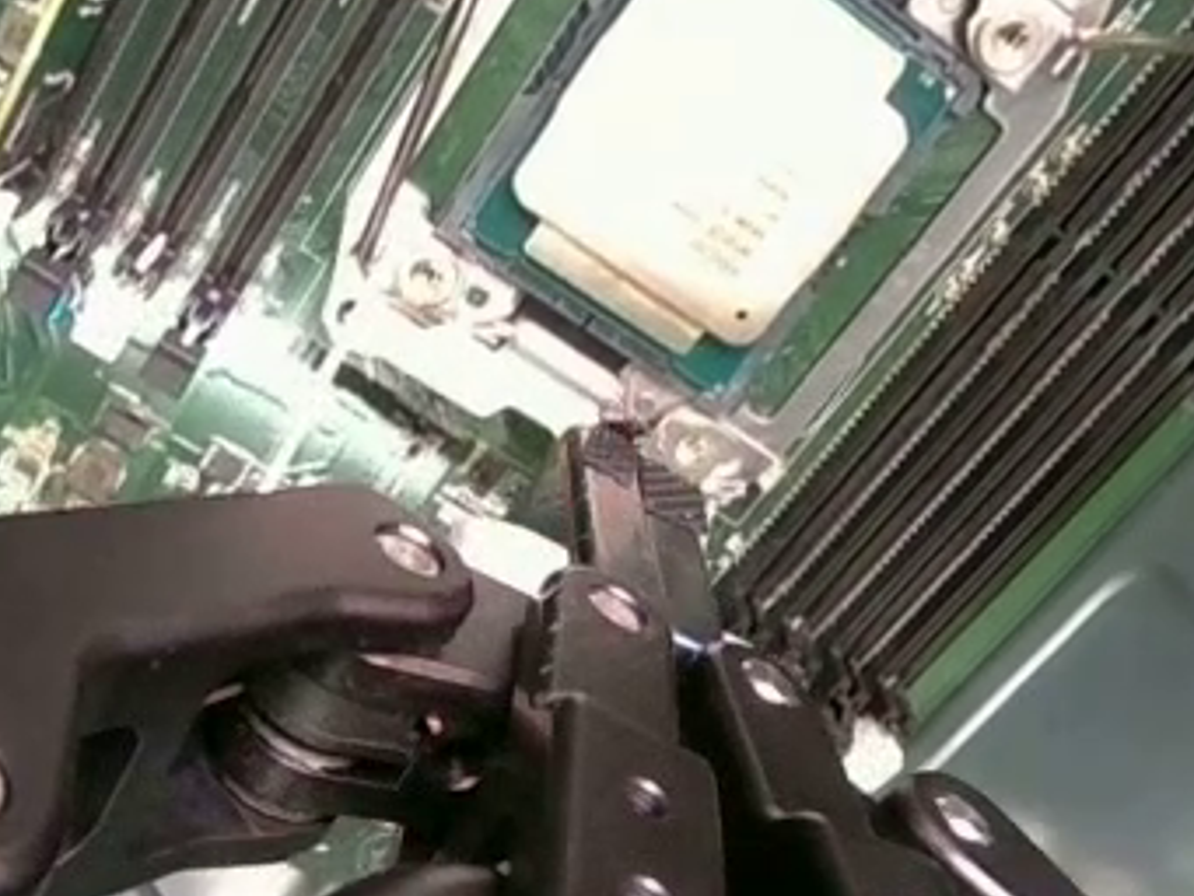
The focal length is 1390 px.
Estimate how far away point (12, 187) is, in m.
0.180
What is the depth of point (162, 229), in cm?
19.4
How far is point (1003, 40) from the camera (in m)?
0.182
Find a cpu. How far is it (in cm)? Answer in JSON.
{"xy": [740, 127], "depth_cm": 18.4}
